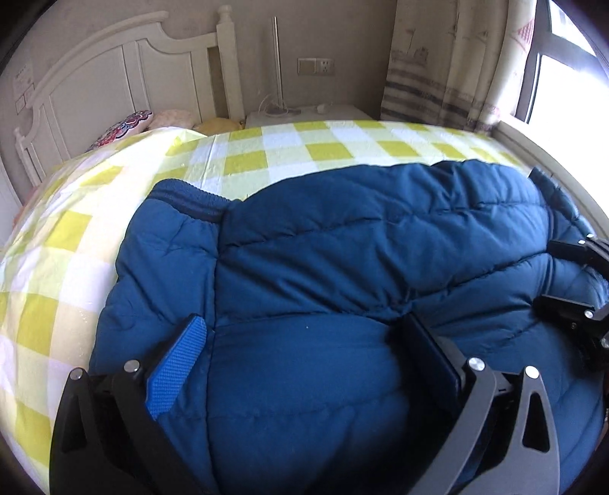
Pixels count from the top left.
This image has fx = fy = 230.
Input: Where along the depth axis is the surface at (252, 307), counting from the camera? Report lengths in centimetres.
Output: 10.9
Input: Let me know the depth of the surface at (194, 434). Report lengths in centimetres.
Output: 6.4
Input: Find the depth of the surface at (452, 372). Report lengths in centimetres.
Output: 6.2
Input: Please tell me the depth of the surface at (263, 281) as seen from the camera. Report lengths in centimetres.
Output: 11.4
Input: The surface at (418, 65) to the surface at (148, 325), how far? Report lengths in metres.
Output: 0.975
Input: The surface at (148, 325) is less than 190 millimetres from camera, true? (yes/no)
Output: Yes
